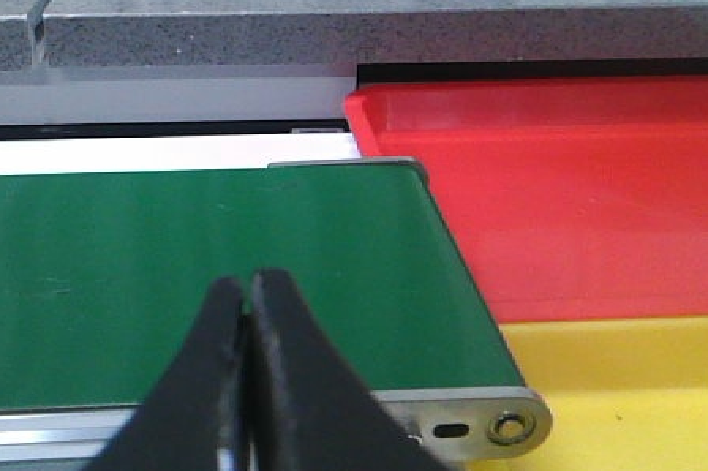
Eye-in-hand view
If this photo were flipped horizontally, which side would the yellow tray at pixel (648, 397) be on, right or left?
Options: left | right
left
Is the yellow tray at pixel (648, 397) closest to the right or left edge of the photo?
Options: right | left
right
